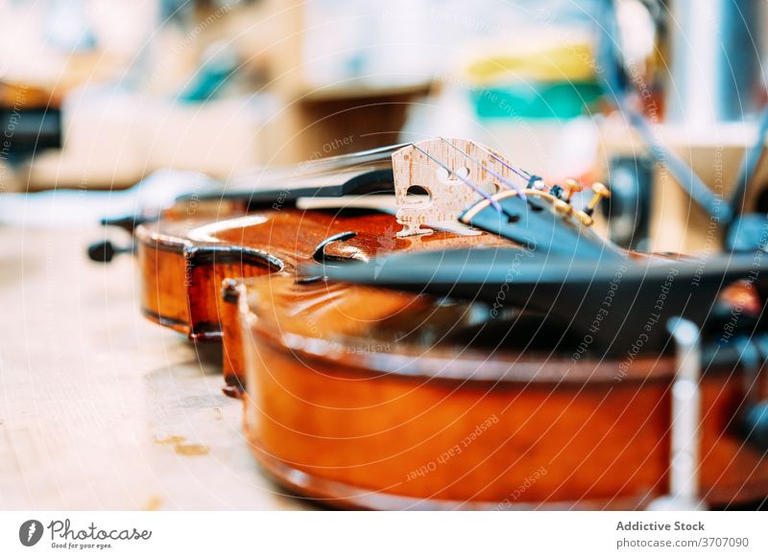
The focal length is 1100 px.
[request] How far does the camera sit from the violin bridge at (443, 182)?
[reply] 0.354 m
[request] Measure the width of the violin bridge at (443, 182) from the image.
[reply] 0.037 m
